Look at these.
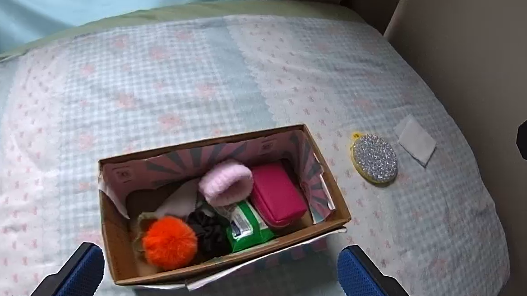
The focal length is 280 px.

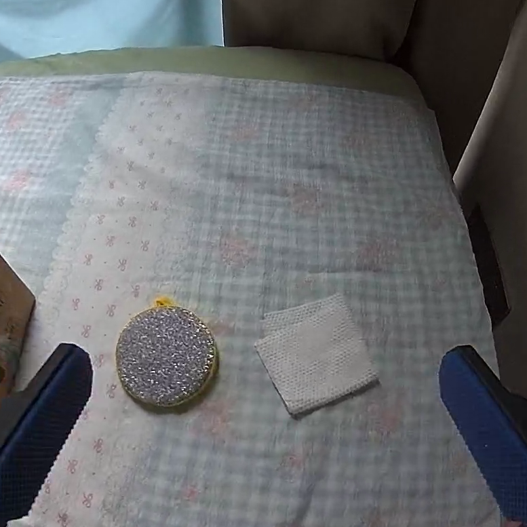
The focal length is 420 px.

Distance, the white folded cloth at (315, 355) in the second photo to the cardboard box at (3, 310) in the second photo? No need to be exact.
33 cm

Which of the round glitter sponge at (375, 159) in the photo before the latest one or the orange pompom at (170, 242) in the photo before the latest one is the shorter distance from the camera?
the orange pompom

